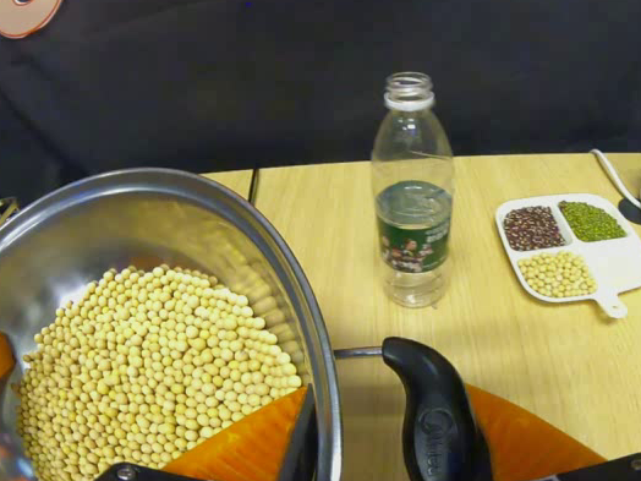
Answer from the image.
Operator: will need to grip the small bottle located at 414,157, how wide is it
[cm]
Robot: 5.7 cm
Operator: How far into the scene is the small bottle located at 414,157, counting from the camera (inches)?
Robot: 9.9 in
